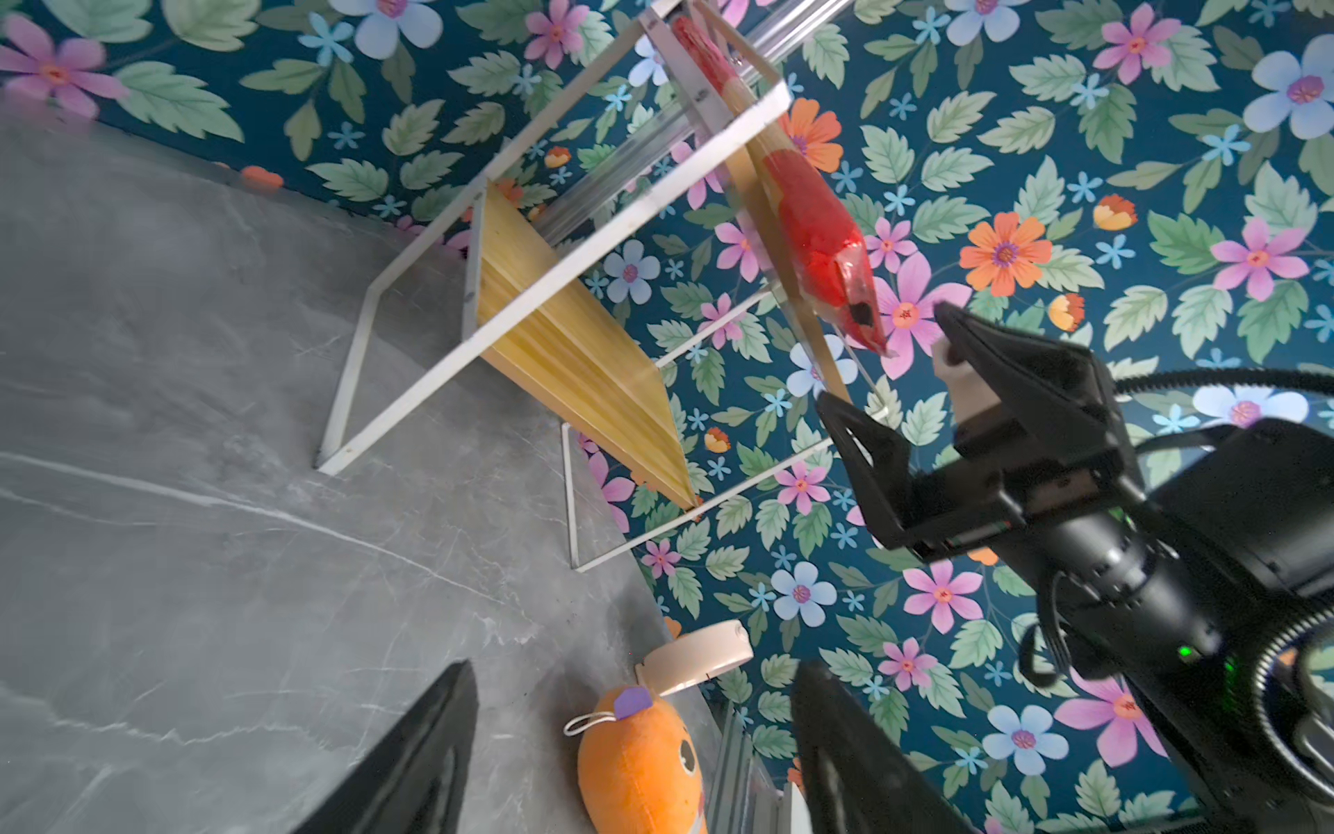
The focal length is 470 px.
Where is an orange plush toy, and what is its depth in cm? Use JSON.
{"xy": [641, 783], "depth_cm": 34.4}
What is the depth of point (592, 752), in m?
0.371
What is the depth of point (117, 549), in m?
0.224
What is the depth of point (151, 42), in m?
0.304
